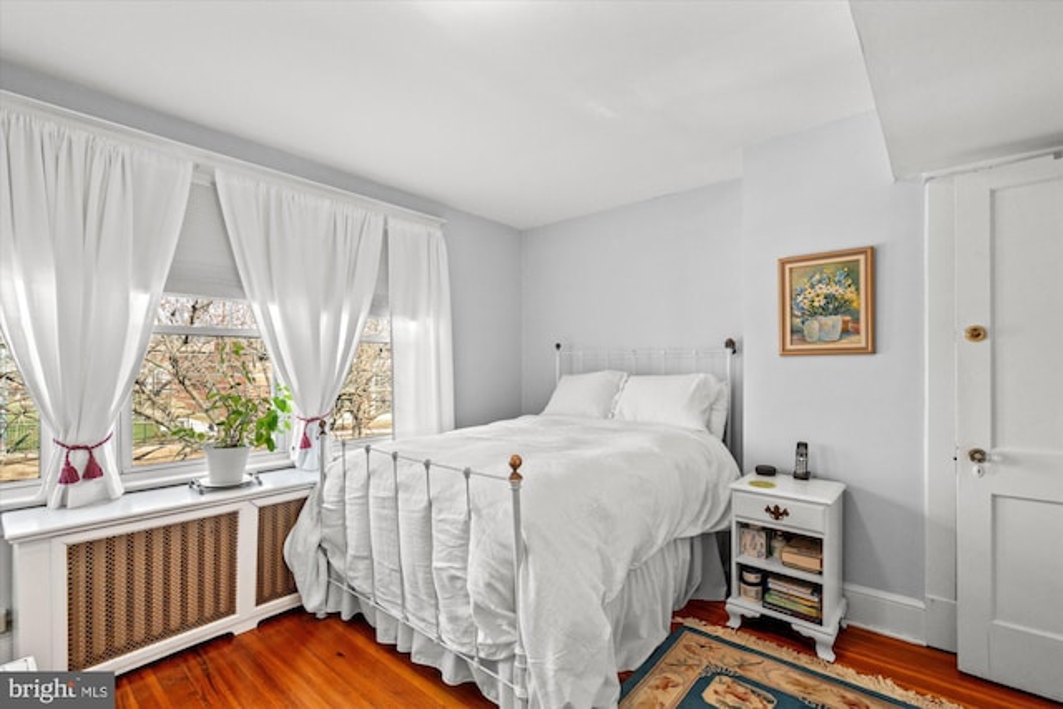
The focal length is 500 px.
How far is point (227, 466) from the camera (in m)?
2.484
